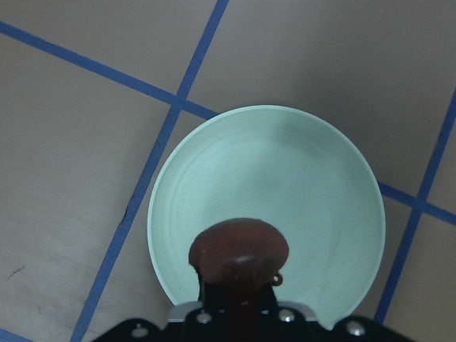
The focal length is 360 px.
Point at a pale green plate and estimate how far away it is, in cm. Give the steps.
Pixel: (274, 164)
Endpoints: (153, 193), (384, 229)
Size in the image = √((384 - 153)² + (229 - 193)²) = 234 px
True size ≈ 19.6 cm
Distance from the camera = focal length × true size / size in the image = 360 × 19.6 / 234 = 30.2 cm
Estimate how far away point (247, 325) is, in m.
0.122
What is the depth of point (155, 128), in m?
0.324
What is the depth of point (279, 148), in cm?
32.6
